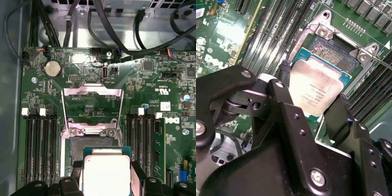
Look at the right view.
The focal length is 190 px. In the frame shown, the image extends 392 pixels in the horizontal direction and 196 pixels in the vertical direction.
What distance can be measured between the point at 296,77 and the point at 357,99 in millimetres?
97

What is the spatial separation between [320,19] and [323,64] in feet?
0.172

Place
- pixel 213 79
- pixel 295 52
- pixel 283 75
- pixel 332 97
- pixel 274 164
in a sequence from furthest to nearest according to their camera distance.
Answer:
pixel 295 52 > pixel 332 97 > pixel 283 75 > pixel 213 79 > pixel 274 164

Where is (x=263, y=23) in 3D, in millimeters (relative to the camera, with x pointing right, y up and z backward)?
(-28, 67, -170)

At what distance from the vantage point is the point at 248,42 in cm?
18.0

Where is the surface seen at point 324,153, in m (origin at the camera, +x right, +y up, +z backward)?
(0.014, -0.025, -0.084)

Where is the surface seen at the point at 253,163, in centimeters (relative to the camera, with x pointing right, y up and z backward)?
(-1.4, -2.2, -6.2)

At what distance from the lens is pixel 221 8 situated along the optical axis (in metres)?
0.169

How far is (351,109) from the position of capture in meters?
0.214

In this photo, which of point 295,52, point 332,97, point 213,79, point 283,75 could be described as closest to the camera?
point 213,79

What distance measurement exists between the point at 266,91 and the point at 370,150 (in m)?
0.065

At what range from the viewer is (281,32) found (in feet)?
0.571

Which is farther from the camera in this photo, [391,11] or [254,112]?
[391,11]

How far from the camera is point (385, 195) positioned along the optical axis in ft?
0.227

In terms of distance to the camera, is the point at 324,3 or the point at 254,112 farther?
the point at 324,3

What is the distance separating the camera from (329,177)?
0.209ft

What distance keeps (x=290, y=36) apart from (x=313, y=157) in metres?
0.135

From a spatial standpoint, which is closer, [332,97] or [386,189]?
[386,189]

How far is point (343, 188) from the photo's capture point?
0.234 ft

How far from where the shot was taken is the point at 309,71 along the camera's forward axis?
0.451 feet

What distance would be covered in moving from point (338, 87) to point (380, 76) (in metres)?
0.075

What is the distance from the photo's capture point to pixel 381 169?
0.083 meters
